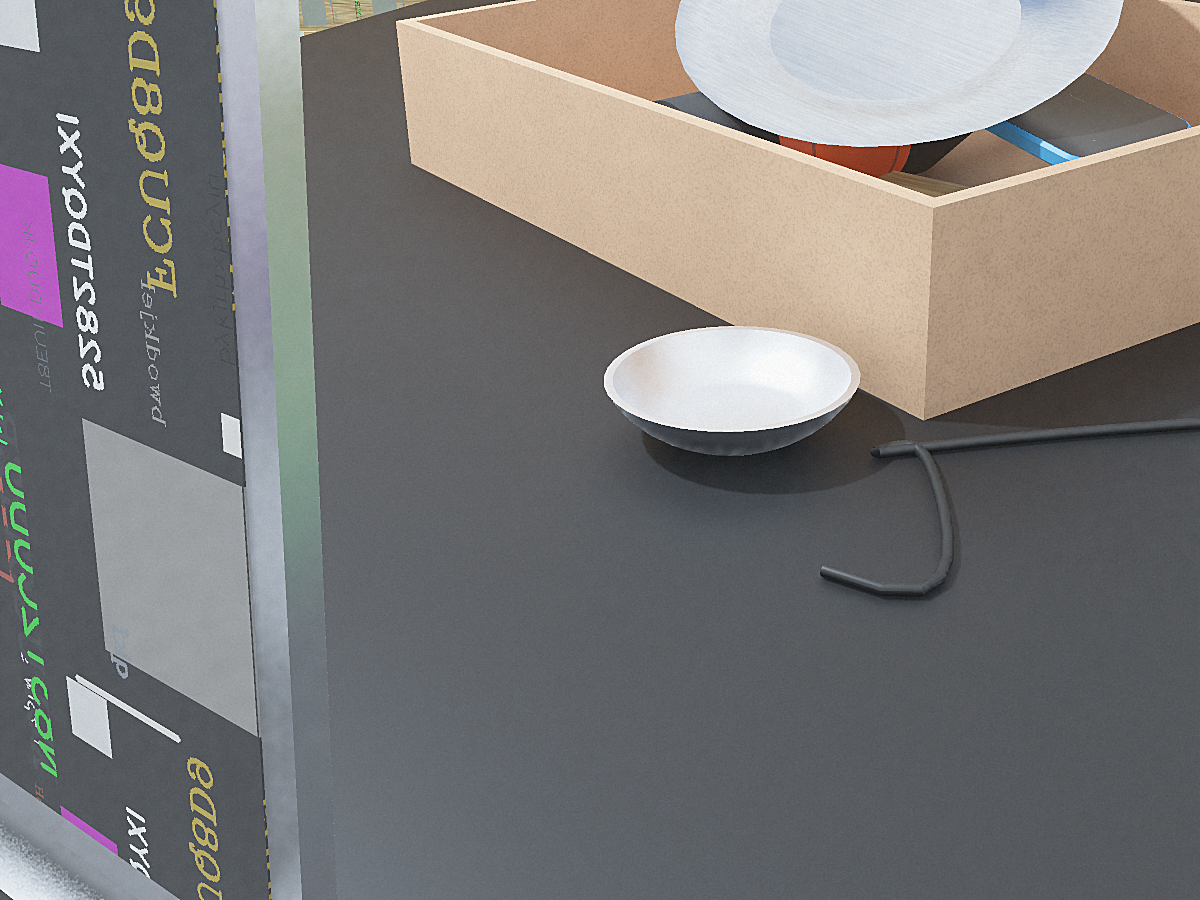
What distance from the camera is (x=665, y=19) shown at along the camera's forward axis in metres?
0.882

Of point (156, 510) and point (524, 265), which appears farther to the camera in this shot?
point (524, 265)

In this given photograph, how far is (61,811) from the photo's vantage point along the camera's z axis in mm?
336

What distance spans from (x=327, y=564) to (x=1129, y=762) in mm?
231

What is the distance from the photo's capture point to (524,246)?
710 millimetres

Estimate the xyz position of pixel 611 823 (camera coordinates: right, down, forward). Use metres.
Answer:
(0.003, 0.085, 0.356)

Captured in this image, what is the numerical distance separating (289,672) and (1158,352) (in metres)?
0.405

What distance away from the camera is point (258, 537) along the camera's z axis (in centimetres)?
26.0

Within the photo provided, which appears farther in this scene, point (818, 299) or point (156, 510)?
point (818, 299)

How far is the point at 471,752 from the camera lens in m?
0.382

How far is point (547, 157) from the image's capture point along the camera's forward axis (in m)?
0.707

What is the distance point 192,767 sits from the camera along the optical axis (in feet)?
0.965

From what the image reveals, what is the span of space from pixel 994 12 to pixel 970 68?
4.0cm

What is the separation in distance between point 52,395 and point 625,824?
15.7 centimetres

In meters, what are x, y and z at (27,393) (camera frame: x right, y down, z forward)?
(-0.109, -0.011, 0.297)

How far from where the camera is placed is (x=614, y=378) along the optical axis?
0.529 m

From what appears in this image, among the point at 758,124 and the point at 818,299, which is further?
the point at 758,124

